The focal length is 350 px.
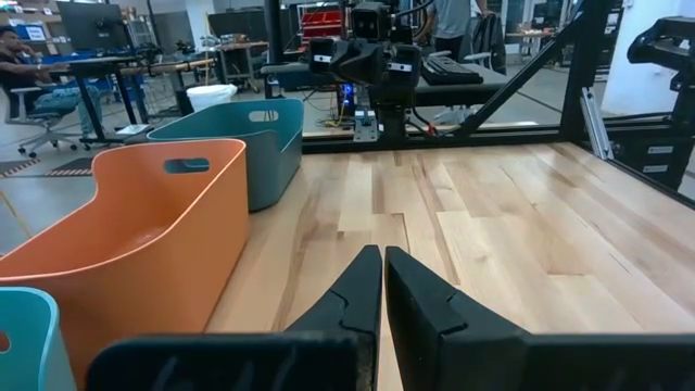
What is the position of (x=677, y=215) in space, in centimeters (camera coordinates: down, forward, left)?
(2.1, 43.2, -40.5)

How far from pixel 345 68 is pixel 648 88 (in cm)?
432.9

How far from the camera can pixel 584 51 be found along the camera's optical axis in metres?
0.64

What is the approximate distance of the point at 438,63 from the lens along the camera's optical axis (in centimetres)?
126.2

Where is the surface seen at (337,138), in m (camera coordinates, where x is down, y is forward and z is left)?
(-0.133, 0.776, 0.030)

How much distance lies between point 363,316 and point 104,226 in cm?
45.1

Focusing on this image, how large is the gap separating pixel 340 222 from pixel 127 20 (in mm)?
4981

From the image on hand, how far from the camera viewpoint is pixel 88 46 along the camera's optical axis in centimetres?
358.6

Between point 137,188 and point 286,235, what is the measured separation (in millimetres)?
197

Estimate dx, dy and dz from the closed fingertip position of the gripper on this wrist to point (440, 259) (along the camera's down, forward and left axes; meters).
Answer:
(0.047, 0.277, -0.088)

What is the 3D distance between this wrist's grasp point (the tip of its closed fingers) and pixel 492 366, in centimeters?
6.7

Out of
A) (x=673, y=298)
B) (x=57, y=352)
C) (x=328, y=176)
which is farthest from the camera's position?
(x=328, y=176)

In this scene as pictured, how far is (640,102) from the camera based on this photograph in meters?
3.56

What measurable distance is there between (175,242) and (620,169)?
659 mm

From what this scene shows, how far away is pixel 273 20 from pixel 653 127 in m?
1.01

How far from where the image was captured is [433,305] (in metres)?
0.07

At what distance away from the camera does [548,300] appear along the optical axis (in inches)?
12.48

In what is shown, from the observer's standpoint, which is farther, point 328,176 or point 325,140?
point 325,140

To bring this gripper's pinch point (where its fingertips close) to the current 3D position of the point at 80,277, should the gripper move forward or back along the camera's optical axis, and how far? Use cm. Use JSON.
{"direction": "forward", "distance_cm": 9.4}

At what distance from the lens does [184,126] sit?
0.58 m

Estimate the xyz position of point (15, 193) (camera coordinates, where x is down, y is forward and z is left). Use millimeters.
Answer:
(-41, 2909, 2800)

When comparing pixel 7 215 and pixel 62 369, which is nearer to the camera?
pixel 62 369

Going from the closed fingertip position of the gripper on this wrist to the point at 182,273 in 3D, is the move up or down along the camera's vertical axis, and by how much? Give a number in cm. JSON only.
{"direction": "down", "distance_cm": 3.5}

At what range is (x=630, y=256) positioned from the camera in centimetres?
36.6

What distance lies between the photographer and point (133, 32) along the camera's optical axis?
4300 mm

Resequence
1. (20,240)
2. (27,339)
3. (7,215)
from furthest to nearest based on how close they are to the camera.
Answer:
(7,215), (20,240), (27,339)

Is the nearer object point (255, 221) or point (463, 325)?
point (463, 325)
